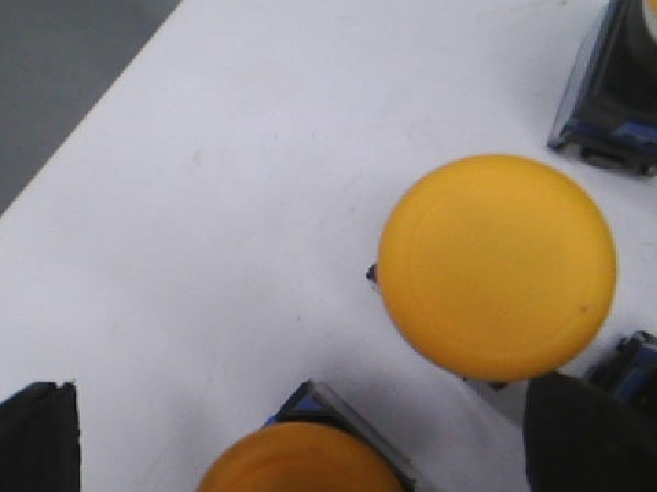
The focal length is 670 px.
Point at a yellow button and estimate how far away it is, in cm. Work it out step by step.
Pixel: (496, 267)
Edge pixels: (377, 267), (615, 267)
Size in pixels = 615 − 377 = 238 px
Physical size ≈ 3.8 cm
Distance from the camera = focal length × physical size / size in pixels = 670 × 3.8 / 238 = 10.7 cm
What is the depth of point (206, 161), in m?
0.20
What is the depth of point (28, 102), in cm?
107.1
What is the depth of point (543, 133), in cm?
18.8
